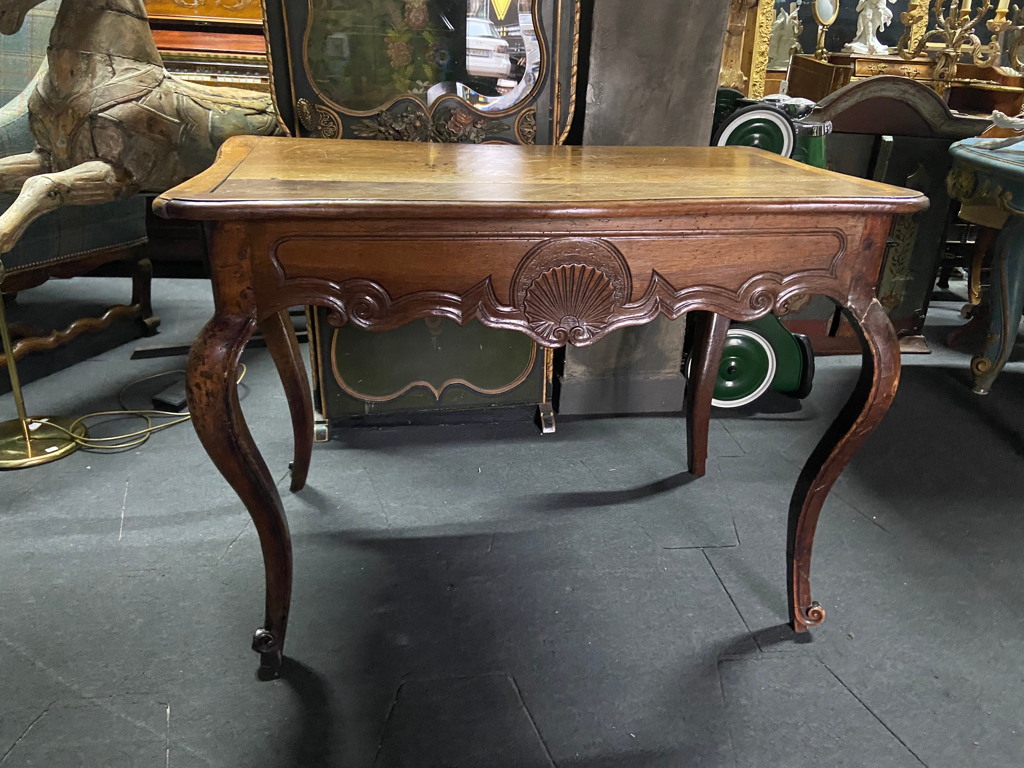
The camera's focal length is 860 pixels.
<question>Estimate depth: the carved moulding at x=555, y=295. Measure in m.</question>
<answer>1.25 meters.</answer>
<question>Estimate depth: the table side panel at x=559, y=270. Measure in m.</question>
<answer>1.23 meters.</answer>
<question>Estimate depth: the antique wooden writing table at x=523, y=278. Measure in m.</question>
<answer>1.24 meters.</answer>
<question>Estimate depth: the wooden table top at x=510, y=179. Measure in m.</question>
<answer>1.32 meters.</answer>
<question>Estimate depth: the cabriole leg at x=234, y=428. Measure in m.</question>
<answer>1.23 meters.</answer>
